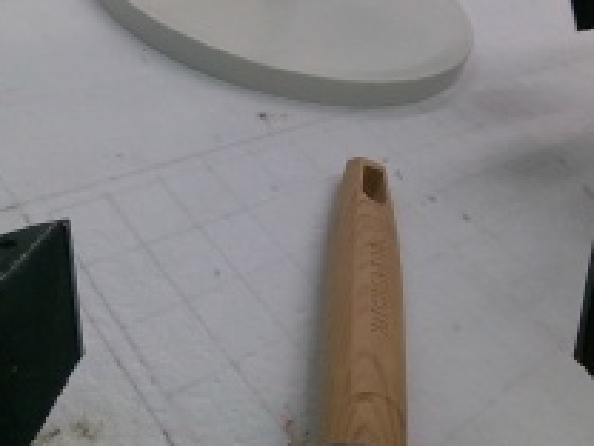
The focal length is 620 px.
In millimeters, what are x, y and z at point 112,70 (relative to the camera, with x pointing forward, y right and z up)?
(251, -76, 63)

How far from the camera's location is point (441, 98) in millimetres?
306

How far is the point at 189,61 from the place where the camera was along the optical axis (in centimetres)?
26.6

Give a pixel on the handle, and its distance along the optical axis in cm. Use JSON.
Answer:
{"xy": [364, 313], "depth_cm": 16.7}

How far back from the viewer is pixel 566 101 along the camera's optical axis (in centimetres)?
34.1

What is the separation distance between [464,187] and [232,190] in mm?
98

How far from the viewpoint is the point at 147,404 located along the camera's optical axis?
151 millimetres

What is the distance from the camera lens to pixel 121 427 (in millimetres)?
145

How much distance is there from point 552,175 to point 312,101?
11.2cm

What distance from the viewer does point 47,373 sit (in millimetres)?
84

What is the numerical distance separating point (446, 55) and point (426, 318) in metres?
0.169

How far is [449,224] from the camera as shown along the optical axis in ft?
0.772

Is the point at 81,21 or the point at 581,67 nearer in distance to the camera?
the point at 81,21

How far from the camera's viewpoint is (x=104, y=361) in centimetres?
15.6

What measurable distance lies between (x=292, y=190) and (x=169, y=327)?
0.077 metres

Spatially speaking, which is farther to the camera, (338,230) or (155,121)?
(155,121)

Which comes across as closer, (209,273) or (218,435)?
(218,435)

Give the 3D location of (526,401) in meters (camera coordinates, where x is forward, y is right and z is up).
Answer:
(0.184, 0.067, -0.052)
